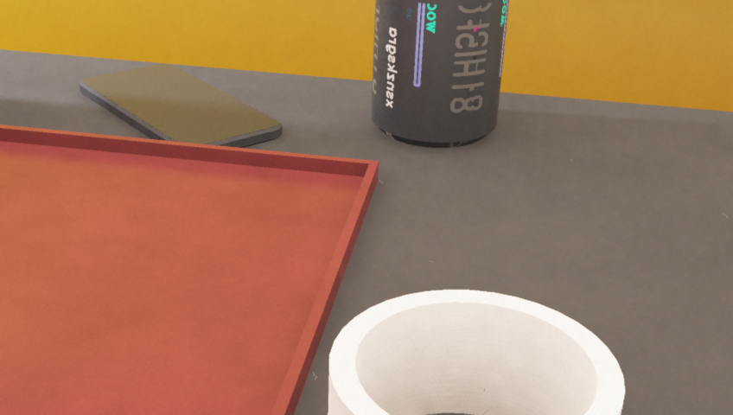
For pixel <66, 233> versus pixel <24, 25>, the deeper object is pixel <24, 25>.
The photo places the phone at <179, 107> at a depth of 0.619 meters.
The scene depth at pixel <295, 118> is 0.633 meters.
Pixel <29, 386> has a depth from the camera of 0.371 meters.
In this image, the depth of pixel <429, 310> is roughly 0.349 meters.
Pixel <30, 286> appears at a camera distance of 0.434 meters.
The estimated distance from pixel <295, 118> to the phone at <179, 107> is 0.072 meters.
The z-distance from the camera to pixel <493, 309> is 0.349 meters.
